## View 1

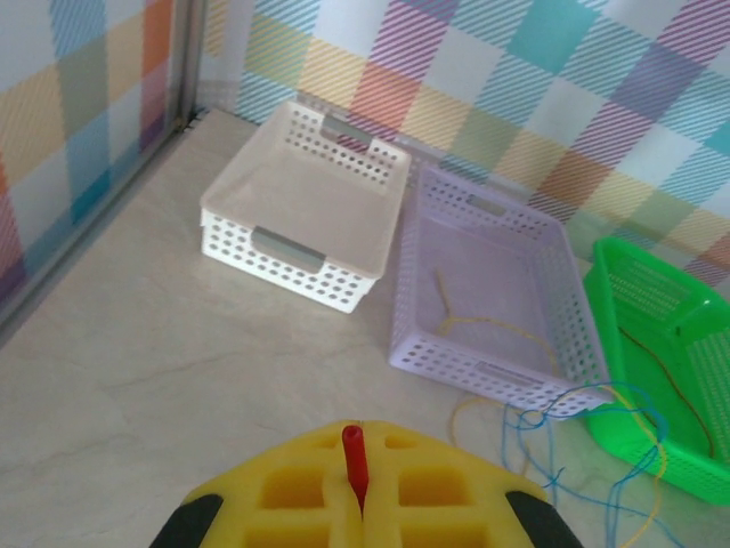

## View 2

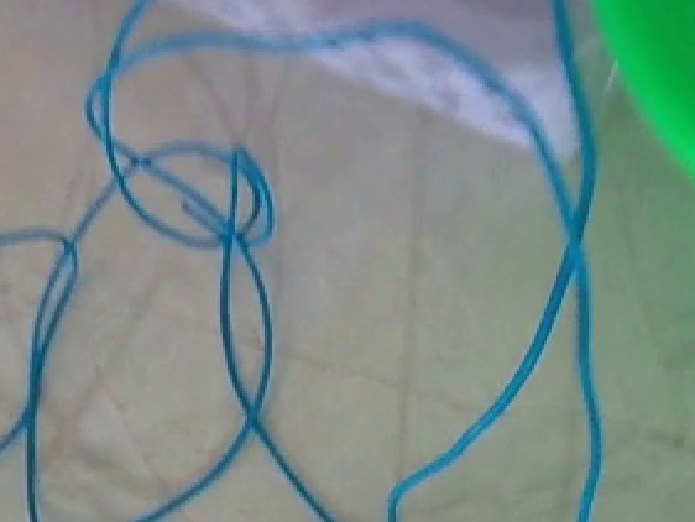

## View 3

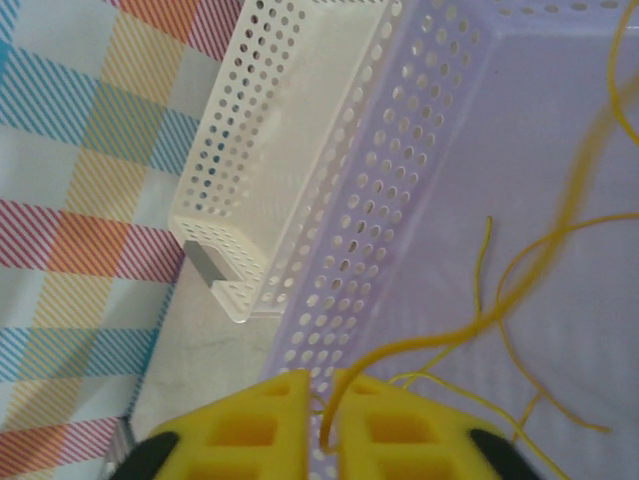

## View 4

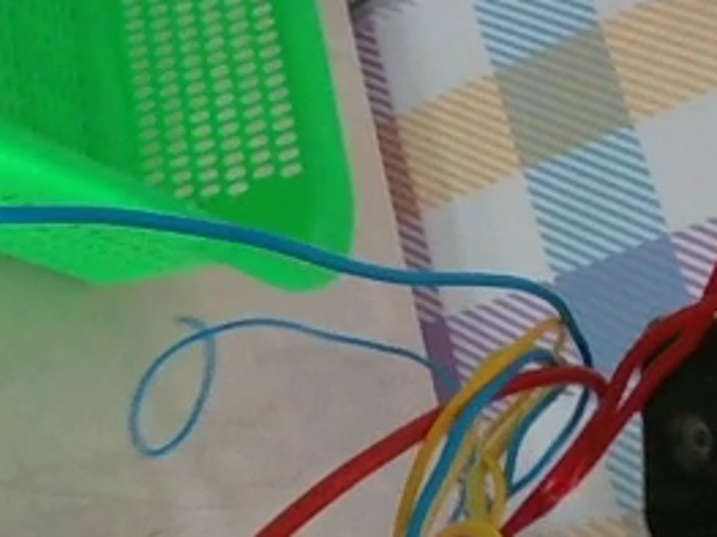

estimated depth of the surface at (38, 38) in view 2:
28 centimetres.
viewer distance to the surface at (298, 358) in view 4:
56 centimetres.
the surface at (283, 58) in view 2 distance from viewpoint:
25 centimetres.
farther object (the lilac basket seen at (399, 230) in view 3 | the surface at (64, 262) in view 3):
The surface at (64, 262) in view 3.
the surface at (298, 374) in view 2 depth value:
23 centimetres.
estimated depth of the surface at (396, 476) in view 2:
22 centimetres.
